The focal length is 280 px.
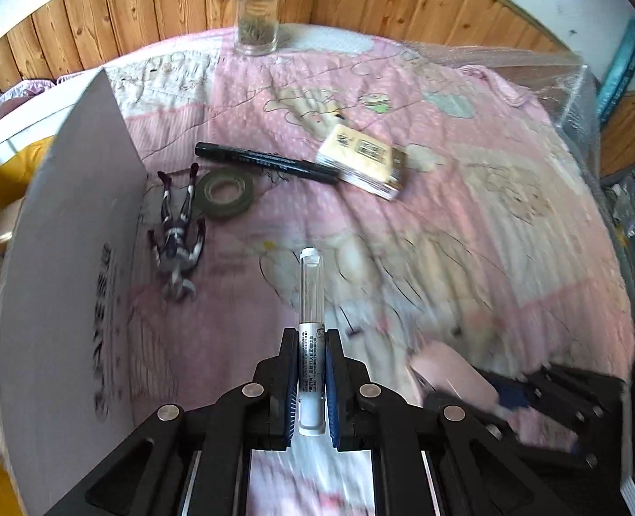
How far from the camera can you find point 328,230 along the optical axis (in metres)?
0.216

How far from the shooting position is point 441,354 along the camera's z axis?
14.2cm

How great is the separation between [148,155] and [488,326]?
360 millimetres

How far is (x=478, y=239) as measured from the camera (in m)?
0.239

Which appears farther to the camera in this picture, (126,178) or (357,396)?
(126,178)

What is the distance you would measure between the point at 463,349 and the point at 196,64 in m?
0.487

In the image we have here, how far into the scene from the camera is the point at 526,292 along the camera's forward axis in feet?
0.736

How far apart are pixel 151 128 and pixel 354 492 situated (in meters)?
0.386

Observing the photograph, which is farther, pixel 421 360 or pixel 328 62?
pixel 328 62

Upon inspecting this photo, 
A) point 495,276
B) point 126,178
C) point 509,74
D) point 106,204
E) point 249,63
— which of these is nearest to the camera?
point 106,204

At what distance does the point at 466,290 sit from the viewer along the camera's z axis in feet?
0.698

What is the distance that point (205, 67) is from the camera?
307 millimetres

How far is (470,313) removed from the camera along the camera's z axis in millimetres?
204

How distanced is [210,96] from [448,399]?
1.208ft

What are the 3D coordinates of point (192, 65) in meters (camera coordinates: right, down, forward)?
(-0.184, -0.292, 0.308)

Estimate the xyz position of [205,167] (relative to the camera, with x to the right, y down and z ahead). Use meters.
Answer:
(-0.101, -0.083, 0.226)

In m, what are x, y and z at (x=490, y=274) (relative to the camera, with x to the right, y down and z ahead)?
(0.164, 0.014, 0.224)

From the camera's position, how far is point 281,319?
0.600ft

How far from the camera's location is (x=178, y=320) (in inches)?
6.70

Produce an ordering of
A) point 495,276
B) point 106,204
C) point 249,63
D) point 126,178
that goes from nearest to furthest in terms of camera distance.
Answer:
point 106,204 < point 126,178 < point 495,276 < point 249,63

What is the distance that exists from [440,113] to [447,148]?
80mm

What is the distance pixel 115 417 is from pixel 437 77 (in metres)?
0.613

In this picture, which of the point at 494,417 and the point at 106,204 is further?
the point at 106,204
